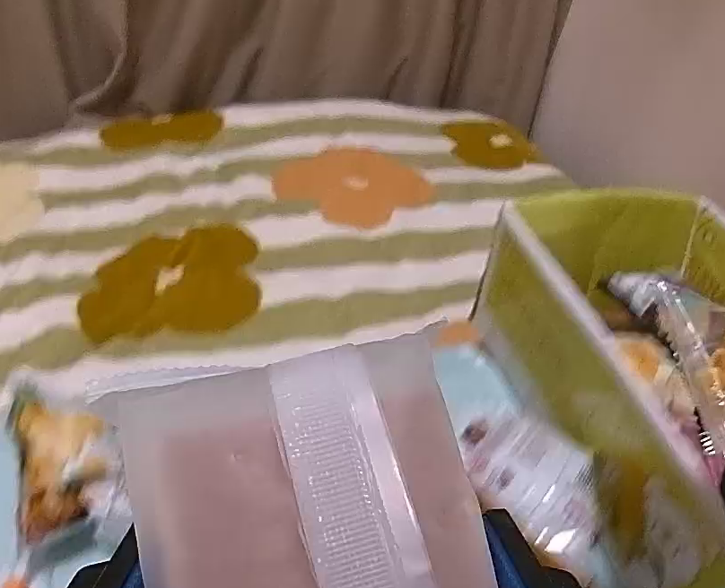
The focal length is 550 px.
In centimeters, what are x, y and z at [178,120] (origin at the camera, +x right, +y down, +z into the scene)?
(-37.7, -37.5, 107.8)

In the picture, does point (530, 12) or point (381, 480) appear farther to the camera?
point (530, 12)

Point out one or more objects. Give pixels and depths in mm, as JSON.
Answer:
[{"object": "green box", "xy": [535, 311], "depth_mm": 349}, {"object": "striped flower blanket", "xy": [14, 257], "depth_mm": 731}]

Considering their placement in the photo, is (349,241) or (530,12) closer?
(349,241)

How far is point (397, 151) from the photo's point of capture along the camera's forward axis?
1088 mm

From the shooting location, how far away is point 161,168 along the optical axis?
0.956m

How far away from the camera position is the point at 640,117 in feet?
3.346

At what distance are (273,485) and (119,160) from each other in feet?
3.341

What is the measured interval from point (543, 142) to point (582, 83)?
0.675ft

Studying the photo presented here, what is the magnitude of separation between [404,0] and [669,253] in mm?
949

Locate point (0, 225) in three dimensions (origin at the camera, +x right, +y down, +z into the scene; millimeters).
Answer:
(-602, -138, 784)

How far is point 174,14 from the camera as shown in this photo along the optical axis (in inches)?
39.53

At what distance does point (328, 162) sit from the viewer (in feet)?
3.334

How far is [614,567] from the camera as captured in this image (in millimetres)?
287

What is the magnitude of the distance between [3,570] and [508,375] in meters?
0.369

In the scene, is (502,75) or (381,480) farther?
(502,75)

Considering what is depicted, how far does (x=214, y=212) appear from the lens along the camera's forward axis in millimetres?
858

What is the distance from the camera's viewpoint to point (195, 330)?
65.5 centimetres
